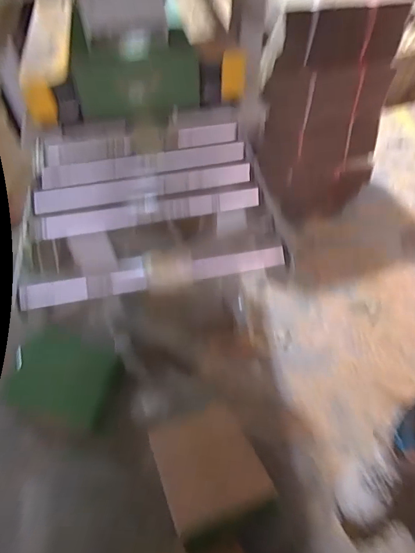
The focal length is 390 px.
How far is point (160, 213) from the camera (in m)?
0.513
